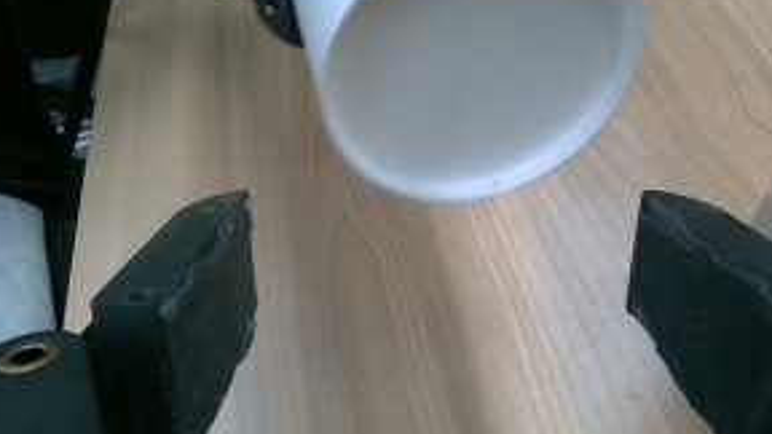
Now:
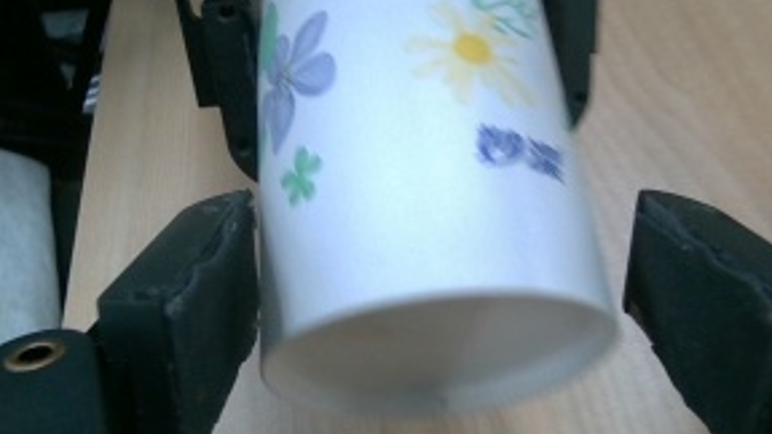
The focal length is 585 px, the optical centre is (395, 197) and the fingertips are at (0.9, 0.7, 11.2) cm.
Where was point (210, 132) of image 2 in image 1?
[197, 169]
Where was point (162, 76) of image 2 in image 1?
[150, 118]
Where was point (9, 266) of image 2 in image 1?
[8, 300]
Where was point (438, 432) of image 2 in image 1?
out of view
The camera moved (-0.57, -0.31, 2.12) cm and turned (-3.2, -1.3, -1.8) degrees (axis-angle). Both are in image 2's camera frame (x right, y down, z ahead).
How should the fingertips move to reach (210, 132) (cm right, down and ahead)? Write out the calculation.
Match in image 1: (197, 169)
Lens distortion: small
Without the rotation = (197, 169) rotated by (3.2, 1.3, 1.8) degrees = (212, 130)
Shift in x = 212 - 210 = 2 px, too small to triangulate
Estimated depth ~ 26.4 cm
Right of the camera = (x - centre x) * depth / focal length = (210 - 395) * 26.4 / 585 = -8.3 cm
Down from the camera = (y - centre y) * depth / focal length = (132 - 197) * 26.4 / 585 = -2.9 cm
Offset = (right, down, depth) - fingertips = (-8.3, -2.9, 26.4) - (0.9, 0.7, 11.2) = (-9.2, -3.6, 15.2) cm
Would closing now pinch that exact spot? no
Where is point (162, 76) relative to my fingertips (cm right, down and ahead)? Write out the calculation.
Match in image 1: (150, 118)
Lens distortion: small
Without the rotation = (150, 118) rotated by (3.2, 1.3, 1.8) degrees = (166, 78)
Shift in x = 166 - 162 = 4 px, too small to triangulate
Estimated depth ~ 29.2 cm
Right of the camera = (x - centre x) * depth / focal length = (162 - 395) * 29.2 / 585 = -11.6 cm
Down from the camera = (y - centre y) * depth / focal length = (76 - 197) * 29.2 / 585 = -6.0 cm
Offset = (right, down, depth) - fingertips = (-11.6, -6.0, 29.2) - (0.9, 0.7, 11.2) = (-12.5, -6.7, 18.0) cm
Would closing now pinch that exact spot? no
